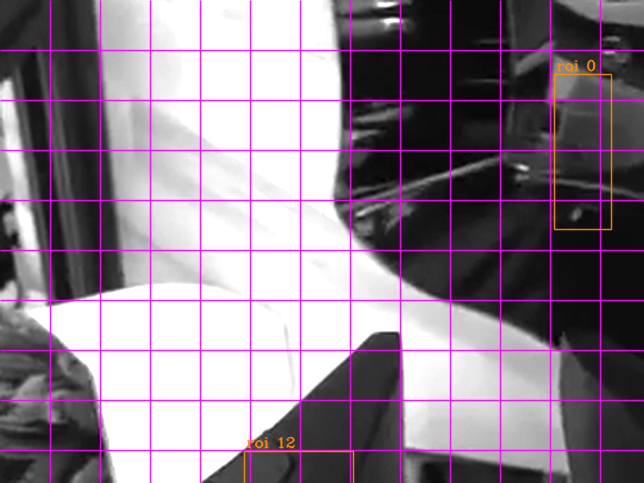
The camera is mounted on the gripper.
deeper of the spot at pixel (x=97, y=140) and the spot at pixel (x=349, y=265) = The spot at pixel (x=97, y=140).
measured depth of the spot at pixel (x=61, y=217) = 0.42 metres.
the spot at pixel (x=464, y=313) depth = 0.20 metres.
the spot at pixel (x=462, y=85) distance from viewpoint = 0.15 metres.
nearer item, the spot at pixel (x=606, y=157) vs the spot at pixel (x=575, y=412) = The spot at pixel (x=575, y=412).
